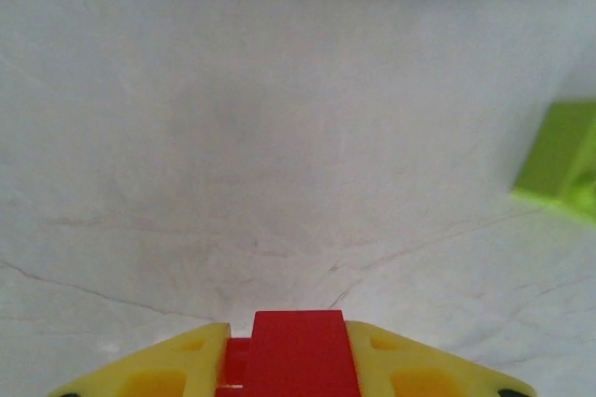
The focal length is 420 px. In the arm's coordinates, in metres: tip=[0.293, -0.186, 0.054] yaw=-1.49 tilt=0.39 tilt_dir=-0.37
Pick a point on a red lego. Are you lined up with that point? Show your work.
Red lego: pixel (299, 385)
Where the gripper would land: (286, 347)
Error right in the image: about -0.003 m
Error up in the image: about 0.005 m (measured parallel to the ground, though from here the point appears below the landing spot)
Image right, in the arm's axes = (cos(yaw), sin(yaw)) = (cos(-1.49), sin(-1.49)) = (0.081, -0.997)
Image up, in the arm's axes = (-sin(yaw), cos(yaw)) = (0.997, 0.081)
Move = error right * image right + error up * image up = -0.003 * (0.081, -0.997) + 0.005 * (0.997, 0.081) = (0.005, 0.003) m
Target = tip + move = (0.293, -0.186) + (0.005, 0.003) = (0.298, -0.183) m
Length of the move = sqrt(0.005^2 + 0.003^2) = 0.006 m
Lined up (within 0.02 m)? 0.006 < 0.02, so yes
